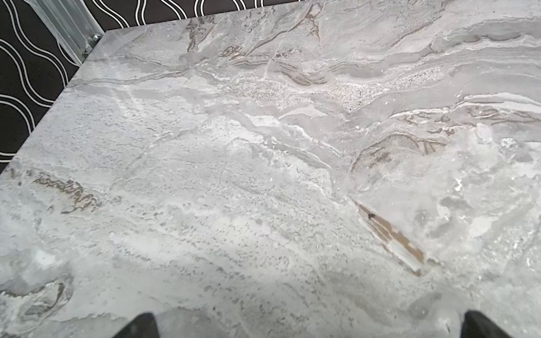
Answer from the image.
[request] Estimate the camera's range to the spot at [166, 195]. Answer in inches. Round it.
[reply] Approx. 9 in.
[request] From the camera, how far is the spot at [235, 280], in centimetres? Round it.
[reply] Approx. 17 cm.
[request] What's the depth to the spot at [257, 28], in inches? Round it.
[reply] Approx. 13 in.
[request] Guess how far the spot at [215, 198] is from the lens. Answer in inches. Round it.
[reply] Approx. 8 in.
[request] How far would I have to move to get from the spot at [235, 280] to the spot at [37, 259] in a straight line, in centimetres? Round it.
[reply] Approx. 13 cm.
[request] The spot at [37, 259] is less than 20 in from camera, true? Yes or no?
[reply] Yes.
